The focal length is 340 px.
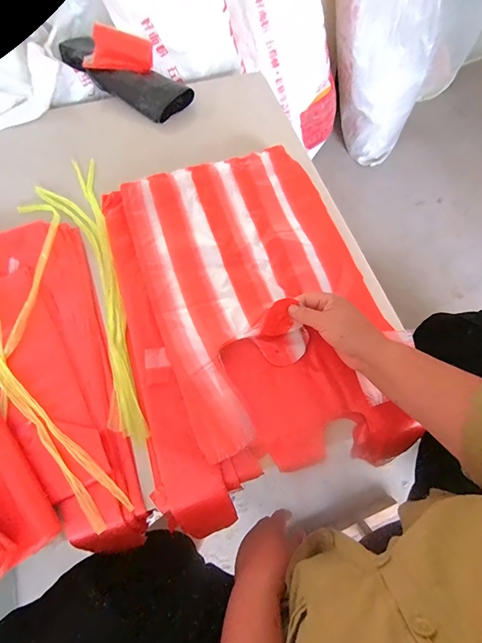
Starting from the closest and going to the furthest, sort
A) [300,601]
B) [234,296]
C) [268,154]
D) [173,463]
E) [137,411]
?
1. [300,601]
2. [173,463]
3. [137,411]
4. [234,296]
5. [268,154]

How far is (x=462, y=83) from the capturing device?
137.1cm

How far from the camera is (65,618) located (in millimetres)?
395

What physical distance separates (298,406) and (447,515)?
0.194 m

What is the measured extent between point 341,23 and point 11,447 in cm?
128.5

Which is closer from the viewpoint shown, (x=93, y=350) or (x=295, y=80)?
(x=93, y=350)

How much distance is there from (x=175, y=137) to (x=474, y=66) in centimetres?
138.0

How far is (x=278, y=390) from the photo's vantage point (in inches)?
18.09

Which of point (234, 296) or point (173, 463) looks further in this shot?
point (234, 296)

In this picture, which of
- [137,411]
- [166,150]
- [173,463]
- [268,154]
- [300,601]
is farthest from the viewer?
[166,150]

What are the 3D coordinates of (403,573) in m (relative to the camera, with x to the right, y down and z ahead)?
(0.139, 0.215, 0.286)

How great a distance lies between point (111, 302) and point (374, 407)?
1.354 ft

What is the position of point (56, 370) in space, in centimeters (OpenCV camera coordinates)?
(-25.6, 6.8, 46.5)

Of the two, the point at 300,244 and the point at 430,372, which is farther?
the point at 300,244

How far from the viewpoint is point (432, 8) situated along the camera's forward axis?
0.893 metres

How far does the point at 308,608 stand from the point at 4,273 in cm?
58.6

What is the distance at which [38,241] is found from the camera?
53.6 cm

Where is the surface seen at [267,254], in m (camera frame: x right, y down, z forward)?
(0.045, -0.112, 0.561)

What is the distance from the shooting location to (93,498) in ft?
1.331

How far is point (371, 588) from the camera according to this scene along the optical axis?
29.3 cm

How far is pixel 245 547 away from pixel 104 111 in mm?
882

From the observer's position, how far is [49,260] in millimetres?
526

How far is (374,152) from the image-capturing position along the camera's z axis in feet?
3.956
